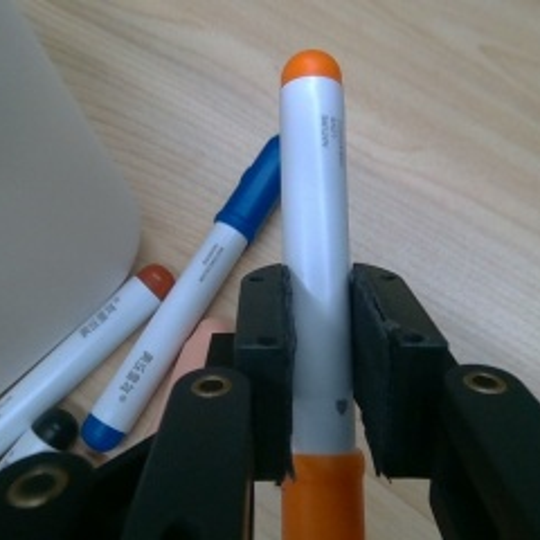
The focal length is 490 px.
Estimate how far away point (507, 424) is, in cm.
6.2
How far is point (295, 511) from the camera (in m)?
0.095
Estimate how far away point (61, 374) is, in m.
0.167
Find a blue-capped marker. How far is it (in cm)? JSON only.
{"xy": [241, 217], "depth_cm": 18.0}
